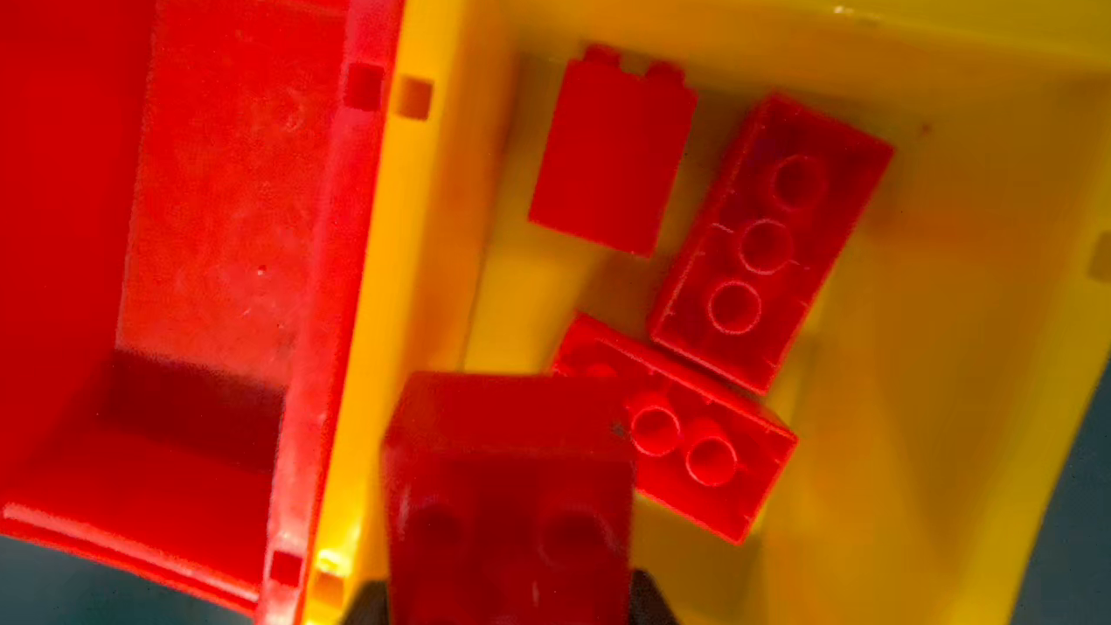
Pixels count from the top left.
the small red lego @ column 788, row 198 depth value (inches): 5.8
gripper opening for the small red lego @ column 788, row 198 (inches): 1.3
